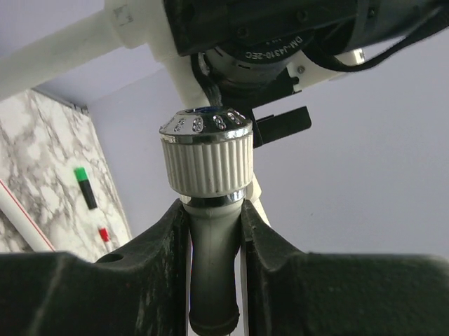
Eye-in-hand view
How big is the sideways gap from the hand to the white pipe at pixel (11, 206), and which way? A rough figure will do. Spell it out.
left: thirty-four centimetres
